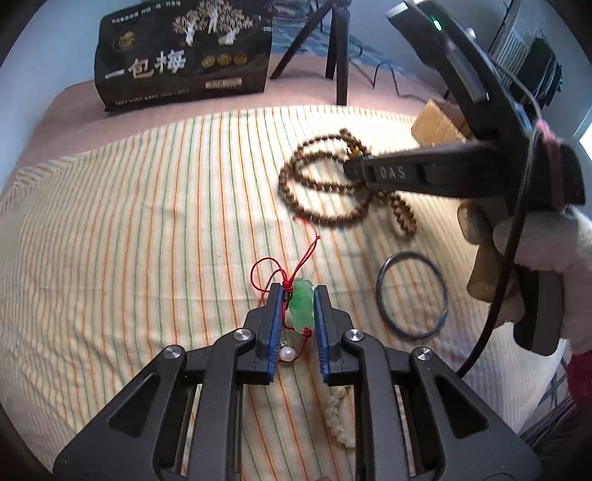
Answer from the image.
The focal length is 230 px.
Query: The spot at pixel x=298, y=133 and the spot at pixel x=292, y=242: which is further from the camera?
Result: the spot at pixel x=298, y=133
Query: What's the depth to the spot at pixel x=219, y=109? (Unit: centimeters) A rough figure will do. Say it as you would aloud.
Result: twenty-three centimetres
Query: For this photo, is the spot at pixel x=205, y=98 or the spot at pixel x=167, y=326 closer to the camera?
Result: the spot at pixel x=167, y=326
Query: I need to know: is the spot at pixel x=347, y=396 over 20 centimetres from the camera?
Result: no
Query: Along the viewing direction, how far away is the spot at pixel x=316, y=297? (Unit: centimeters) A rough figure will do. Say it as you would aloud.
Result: ten centimetres
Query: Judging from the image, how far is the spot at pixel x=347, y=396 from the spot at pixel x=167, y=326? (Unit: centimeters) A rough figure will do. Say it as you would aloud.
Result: twelve centimetres
